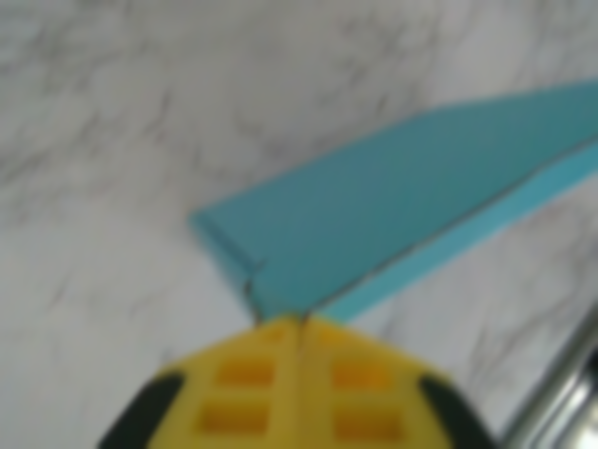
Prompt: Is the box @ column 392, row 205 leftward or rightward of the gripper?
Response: right

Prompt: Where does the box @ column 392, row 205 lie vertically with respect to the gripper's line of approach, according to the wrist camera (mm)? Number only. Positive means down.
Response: -10

